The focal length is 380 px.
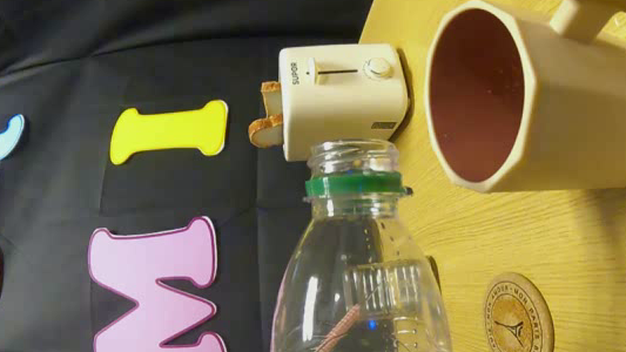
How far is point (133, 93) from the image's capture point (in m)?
0.920

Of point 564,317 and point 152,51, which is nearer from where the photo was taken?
point 564,317

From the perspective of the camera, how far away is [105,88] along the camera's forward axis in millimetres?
940

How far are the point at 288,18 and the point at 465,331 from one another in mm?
943

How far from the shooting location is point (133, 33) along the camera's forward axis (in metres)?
0.944

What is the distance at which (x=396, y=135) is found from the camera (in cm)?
55.9

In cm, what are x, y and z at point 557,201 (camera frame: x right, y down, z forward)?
(17.1, 1.3, 23.3)

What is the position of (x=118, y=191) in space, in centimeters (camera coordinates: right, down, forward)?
(-42.9, 1.8, 77.2)

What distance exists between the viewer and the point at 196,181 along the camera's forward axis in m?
0.772

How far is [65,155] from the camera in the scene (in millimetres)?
835

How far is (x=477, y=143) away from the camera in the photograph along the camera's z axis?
172 mm

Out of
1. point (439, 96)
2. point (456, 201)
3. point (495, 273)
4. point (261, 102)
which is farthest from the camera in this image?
point (261, 102)

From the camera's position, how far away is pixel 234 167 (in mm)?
786

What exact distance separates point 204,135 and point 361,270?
787mm

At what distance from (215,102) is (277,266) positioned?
473mm

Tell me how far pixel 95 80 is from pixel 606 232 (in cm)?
118.8

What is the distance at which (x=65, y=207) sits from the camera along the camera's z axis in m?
0.763

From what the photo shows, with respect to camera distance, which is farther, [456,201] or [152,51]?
[152,51]

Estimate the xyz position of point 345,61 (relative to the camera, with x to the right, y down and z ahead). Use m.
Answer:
(0.038, -0.176, 0.492)

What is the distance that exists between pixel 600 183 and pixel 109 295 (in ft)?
2.587

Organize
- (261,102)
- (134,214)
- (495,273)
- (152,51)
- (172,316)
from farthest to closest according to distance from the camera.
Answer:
(152,51)
(261,102)
(134,214)
(172,316)
(495,273)

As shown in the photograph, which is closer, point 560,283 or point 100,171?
point 560,283

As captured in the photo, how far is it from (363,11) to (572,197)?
0.898 m
